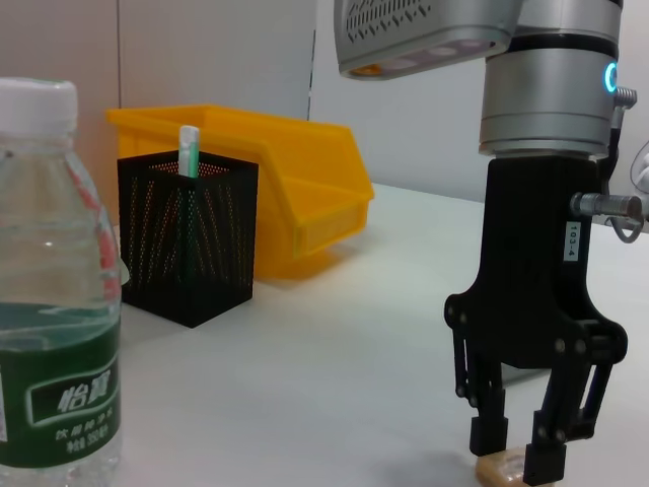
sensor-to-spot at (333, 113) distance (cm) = 94.9
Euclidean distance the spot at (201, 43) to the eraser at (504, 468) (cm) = 56.6
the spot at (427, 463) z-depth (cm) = 32.2
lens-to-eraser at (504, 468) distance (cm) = 30.2
